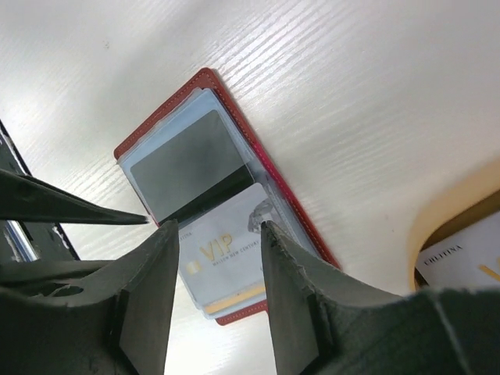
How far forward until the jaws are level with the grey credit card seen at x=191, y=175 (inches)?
Roughly 2.8 in.
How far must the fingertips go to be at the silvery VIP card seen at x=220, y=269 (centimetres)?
8.5 cm from the fingertips.
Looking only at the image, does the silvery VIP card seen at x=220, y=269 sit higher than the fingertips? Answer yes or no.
No.
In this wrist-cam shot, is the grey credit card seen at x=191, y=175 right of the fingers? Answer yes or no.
no
